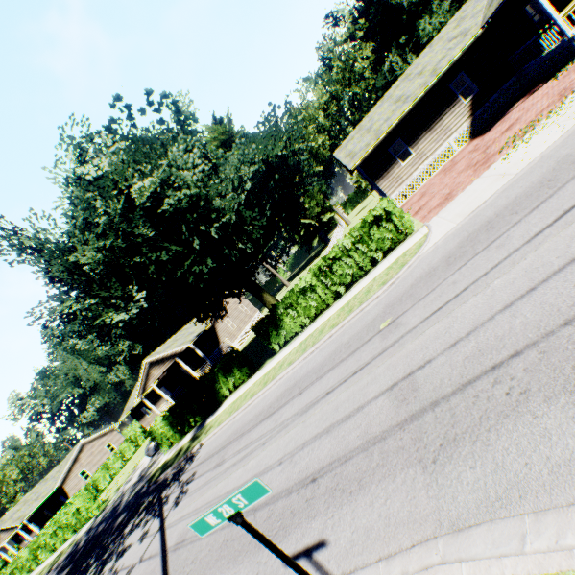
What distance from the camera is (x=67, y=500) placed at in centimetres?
4263

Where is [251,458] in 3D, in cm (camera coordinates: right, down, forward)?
(-106, 515, 914)

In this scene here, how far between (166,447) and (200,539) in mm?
16041

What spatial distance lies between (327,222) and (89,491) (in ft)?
138

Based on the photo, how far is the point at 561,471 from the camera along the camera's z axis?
2.92m

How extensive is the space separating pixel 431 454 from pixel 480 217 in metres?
7.73

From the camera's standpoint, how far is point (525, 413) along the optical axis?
364 cm

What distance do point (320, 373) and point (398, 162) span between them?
58.6ft

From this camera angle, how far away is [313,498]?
5559 mm

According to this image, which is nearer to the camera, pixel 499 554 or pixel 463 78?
pixel 499 554

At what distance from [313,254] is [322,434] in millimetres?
55959

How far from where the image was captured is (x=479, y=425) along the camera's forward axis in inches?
157

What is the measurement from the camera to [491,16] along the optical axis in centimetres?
1640

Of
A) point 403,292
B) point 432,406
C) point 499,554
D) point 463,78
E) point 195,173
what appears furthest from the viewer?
point 463,78

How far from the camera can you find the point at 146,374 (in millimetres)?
33151

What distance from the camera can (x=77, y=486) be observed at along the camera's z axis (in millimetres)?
42495

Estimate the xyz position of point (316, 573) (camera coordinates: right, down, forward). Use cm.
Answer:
(41, 410, 429)

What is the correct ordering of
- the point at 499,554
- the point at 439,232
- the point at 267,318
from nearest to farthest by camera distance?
the point at 499,554 < the point at 439,232 < the point at 267,318

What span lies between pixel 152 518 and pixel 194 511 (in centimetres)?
463

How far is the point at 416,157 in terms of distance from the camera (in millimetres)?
21412

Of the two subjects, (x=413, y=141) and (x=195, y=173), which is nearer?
(x=195, y=173)

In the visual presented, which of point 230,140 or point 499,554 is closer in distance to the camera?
point 499,554

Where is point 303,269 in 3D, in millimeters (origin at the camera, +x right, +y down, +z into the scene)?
(2830, -3063, 52517)
